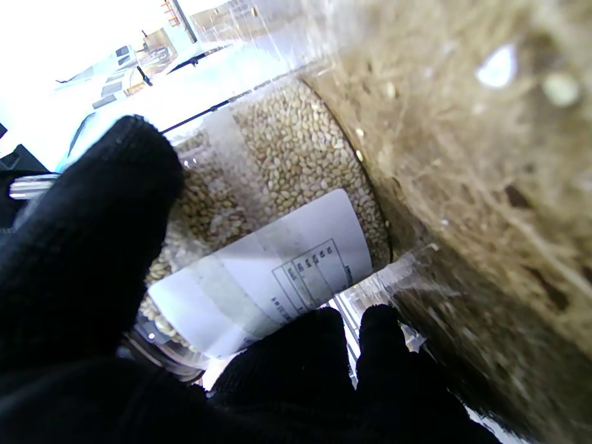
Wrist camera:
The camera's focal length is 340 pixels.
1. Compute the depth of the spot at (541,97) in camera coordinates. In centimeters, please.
3 centimeters
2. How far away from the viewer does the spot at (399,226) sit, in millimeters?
97 millimeters
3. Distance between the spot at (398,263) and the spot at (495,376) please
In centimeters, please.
4 centimeters
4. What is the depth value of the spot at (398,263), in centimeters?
11 centimeters
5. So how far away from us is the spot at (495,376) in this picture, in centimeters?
8 centimeters
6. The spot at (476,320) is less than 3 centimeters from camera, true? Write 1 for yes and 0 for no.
0
